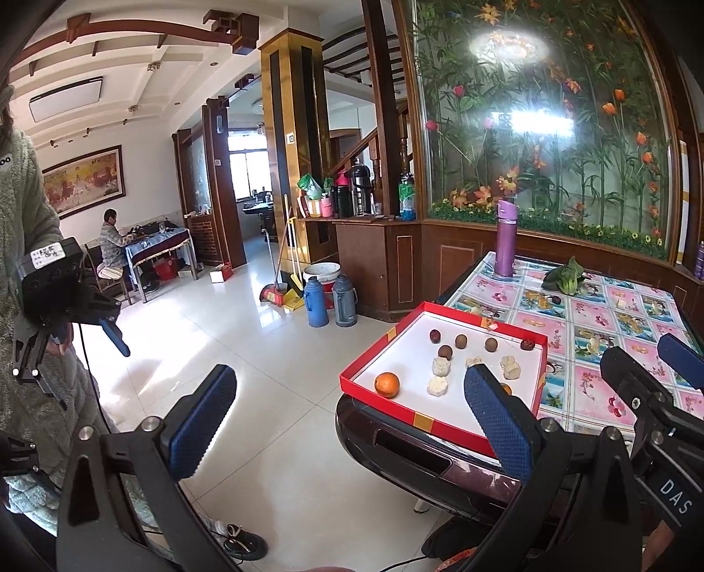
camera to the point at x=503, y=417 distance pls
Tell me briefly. The point at x=503, y=417 has a depth from the camera of 0.07 m.
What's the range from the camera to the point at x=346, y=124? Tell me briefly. The range from the camera to the point at x=346, y=124 is 5.08 m.
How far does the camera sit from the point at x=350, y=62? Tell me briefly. Seen from the camera, the point at x=350, y=62 lies at a depth of 2.95 m.
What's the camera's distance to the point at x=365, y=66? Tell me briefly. Along the camera's viewing axis, the point at x=365, y=66 is 3.10 m out.
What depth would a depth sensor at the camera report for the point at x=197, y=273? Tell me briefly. The point at x=197, y=273 lies at roughly 3.55 m from the camera.
